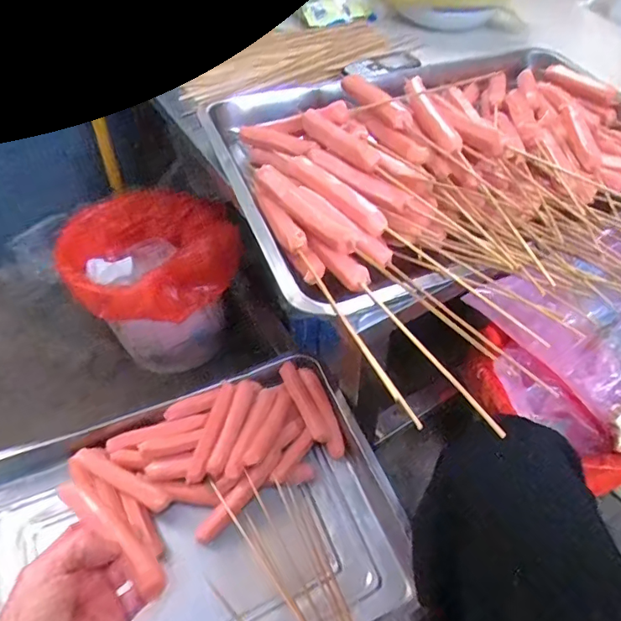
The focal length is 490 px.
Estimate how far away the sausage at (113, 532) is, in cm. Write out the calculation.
Edge pixels: (70, 482), (161, 593)
Actual size ≈ 10.9 cm
Size in pixels = √((161 - 70)² + (593 - 482)²) = 144 px
Distance from the camera = focal length × actual size / size in pixels = 490 × 10.9 / 144 = 37.1 cm
